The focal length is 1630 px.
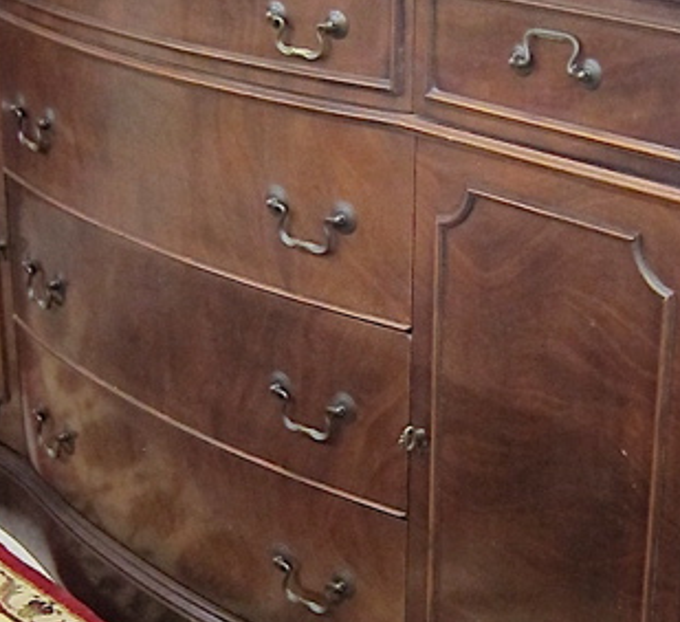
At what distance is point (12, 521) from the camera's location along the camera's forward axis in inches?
95.7

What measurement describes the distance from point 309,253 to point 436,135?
0.77 feet

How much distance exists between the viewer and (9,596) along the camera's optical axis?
225 centimetres

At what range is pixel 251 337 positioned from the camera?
1804mm

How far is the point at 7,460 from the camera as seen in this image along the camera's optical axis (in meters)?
2.41

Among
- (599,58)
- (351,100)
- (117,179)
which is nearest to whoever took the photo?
(599,58)

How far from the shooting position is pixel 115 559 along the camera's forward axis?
2.13 m

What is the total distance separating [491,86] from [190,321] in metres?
0.56

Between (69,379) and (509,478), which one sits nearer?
(509,478)

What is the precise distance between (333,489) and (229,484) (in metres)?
0.18

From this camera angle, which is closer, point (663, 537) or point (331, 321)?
point (663, 537)

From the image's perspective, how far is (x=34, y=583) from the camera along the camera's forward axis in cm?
228

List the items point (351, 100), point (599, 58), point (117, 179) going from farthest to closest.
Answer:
point (117, 179) > point (351, 100) > point (599, 58)

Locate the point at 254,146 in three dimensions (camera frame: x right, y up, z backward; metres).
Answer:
(-0.09, 0.17, -1.74)

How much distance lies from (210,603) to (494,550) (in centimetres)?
51

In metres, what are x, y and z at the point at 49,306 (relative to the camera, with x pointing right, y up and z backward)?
(-0.38, 0.00, -2.16)

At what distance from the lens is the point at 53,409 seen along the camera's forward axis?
223 cm

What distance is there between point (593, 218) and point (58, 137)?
0.87m

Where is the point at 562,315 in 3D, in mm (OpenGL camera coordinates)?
(201, -4, -1465)

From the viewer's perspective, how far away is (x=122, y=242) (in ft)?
6.48

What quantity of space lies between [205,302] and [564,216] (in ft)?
1.81

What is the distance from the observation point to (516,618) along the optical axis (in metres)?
1.60
